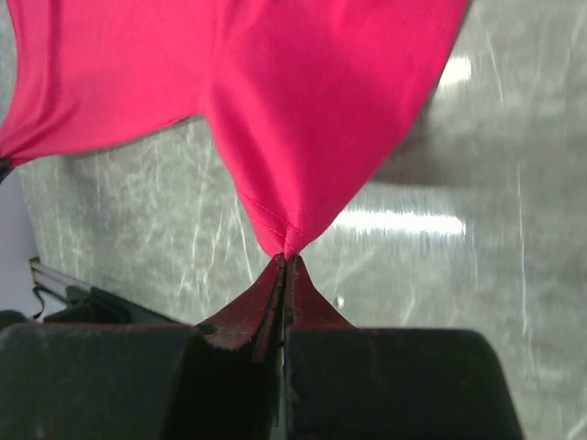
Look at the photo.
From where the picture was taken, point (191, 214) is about 35.0 centimeters away.
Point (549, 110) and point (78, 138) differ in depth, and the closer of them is point (549, 110).
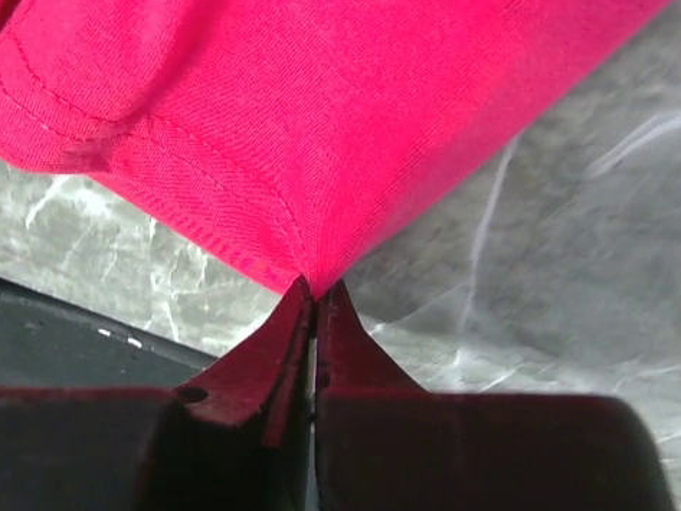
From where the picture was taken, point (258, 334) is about 10.4 centimeters away.
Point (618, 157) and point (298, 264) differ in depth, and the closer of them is point (618, 157).
